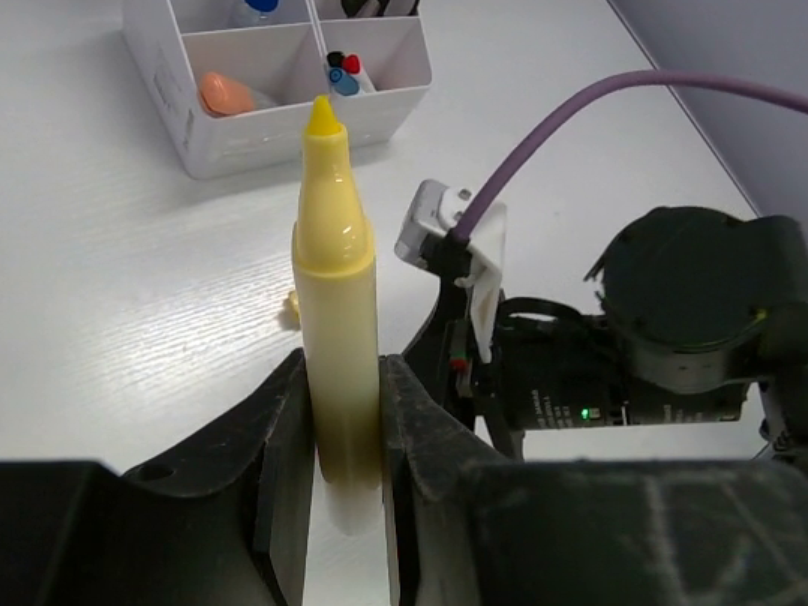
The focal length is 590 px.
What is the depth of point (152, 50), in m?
0.385
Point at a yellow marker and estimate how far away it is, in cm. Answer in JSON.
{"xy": [335, 282], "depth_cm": 9.6}
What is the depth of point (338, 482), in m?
0.122
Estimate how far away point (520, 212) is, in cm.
53.2
